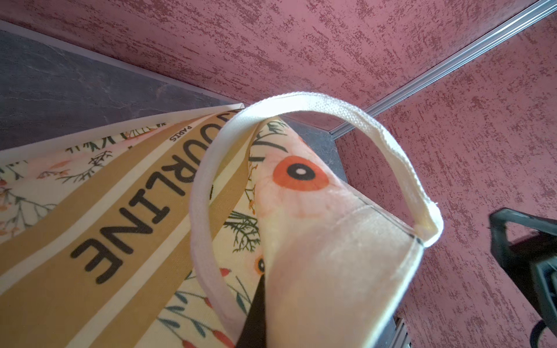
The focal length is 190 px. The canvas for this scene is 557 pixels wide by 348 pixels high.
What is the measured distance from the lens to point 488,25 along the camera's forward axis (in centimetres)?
52.9

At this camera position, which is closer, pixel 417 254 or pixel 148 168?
pixel 417 254

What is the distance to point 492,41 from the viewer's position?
563 mm

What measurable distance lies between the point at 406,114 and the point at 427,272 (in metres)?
0.531

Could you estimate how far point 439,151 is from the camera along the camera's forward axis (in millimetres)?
659

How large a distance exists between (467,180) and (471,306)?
0.361 m

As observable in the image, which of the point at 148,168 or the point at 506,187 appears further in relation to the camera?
the point at 506,187

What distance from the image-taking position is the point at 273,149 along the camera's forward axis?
0.122m

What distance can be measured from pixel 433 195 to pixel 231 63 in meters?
0.743

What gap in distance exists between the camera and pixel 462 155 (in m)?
0.619

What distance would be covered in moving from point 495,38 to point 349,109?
78.6cm

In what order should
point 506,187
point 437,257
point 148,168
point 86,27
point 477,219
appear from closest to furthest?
point 148,168 → point 86,27 → point 506,187 → point 477,219 → point 437,257

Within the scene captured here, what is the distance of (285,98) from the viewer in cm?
13.0

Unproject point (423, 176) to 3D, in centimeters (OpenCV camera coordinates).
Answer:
(52.1, 1.5, 68.8)

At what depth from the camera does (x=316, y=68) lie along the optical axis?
50.2 centimetres

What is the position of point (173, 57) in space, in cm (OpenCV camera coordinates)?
(-20.2, -21.0, 38.2)

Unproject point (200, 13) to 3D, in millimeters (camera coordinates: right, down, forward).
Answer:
(-126, -246, 322)

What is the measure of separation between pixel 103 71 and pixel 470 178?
94.6 centimetres

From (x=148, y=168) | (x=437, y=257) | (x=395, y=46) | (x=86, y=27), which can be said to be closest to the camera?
(x=148, y=168)

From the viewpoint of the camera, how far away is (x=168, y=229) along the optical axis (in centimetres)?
13.2

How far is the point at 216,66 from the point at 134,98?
0.174 metres

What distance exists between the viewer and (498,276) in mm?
559

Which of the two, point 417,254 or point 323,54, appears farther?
point 323,54
